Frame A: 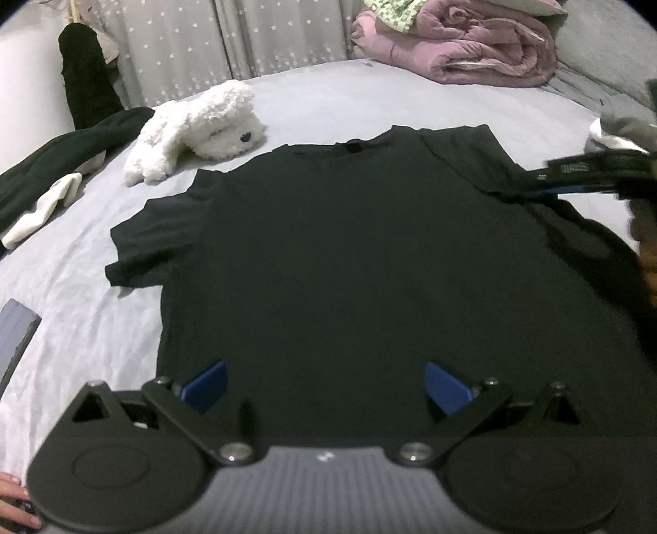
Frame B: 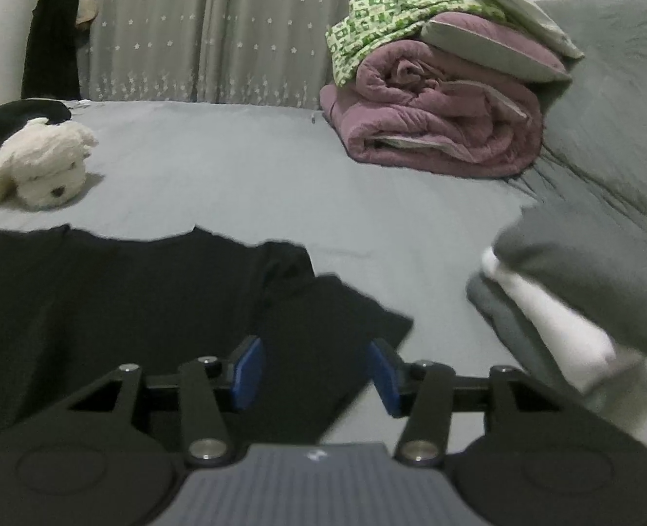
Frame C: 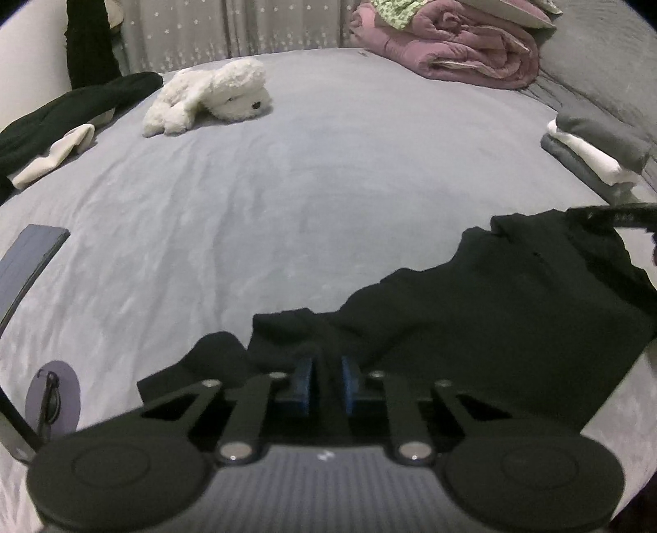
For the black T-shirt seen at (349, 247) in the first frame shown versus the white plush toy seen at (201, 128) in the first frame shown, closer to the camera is the black T-shirt.
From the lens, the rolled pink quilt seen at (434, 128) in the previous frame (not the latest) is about 764 mm away.
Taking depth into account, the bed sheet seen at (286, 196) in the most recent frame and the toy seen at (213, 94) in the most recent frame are 315 mm apart.
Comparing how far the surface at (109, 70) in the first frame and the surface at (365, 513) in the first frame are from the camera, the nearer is the surface at (365, 513) in the first frame.
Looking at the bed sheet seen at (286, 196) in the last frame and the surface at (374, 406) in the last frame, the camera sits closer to the surface at (374, 406) in the last frame.
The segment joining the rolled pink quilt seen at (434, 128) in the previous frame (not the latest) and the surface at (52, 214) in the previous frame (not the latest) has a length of 769 mm.
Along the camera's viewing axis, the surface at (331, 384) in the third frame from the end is 168 mm out.
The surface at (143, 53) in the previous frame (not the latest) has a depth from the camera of 1851 mm.
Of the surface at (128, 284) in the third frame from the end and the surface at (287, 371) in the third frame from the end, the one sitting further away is the surface at (128, 284) in the third frame from the end.
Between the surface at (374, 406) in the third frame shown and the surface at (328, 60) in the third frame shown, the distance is 1192 mm.
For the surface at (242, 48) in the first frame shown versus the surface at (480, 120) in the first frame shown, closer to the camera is the surface at (480, 120) in the first frame shown.
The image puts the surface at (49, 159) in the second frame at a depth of 388 mm.
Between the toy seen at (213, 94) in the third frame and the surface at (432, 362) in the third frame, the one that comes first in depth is the surface at (432, 362) in the third frame.
